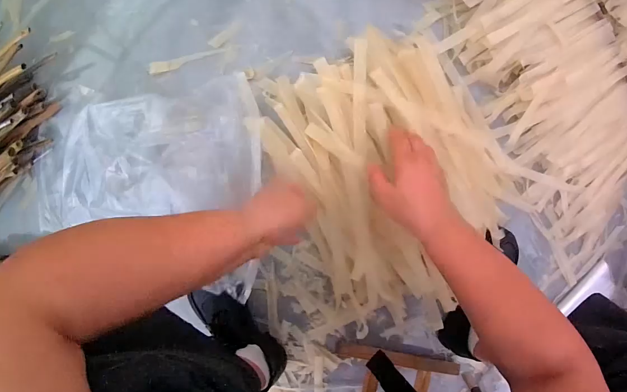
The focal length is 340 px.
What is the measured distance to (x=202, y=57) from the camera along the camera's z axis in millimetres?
475

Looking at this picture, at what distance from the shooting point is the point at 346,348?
58.2 cm

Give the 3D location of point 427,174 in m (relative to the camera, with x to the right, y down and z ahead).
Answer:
(0.127, -0.025, 0.371)

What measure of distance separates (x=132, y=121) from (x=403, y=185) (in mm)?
368

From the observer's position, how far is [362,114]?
44.4 centimetres

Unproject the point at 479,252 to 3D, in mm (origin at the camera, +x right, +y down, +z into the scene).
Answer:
(160, 54, 302)

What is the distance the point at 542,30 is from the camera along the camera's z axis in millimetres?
423

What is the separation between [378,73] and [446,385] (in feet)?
2.111

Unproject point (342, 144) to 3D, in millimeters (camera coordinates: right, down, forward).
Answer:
(37, -69, 456)

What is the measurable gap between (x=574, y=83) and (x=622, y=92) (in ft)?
0.427

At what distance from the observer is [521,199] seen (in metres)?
0.530

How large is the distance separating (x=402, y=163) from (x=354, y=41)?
0.620 ft

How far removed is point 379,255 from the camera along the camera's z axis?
1.606 ft

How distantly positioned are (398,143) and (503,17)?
0.288 meters

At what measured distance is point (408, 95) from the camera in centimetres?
43.4

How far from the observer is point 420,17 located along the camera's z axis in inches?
18.85

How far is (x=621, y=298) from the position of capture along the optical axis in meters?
0.575
